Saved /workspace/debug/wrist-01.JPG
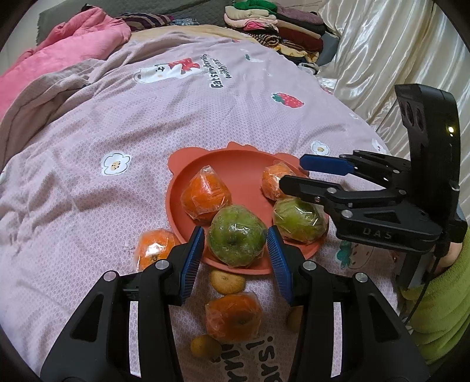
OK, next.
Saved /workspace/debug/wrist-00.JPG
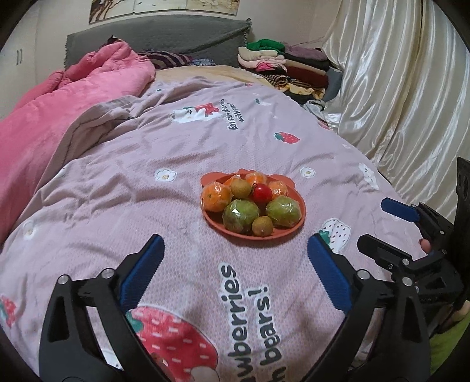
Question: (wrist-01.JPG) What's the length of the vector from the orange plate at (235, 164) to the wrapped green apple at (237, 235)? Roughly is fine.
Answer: Approximately 0.10 m.

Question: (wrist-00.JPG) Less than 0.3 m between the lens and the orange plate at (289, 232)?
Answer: Yep

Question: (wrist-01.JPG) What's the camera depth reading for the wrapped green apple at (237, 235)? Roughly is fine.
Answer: Roughly 0.12 m.

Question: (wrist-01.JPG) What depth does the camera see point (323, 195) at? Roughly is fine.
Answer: Depth: 0.12 m.

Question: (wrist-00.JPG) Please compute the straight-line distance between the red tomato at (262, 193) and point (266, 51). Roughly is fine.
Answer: Estimated: 1.70 m.

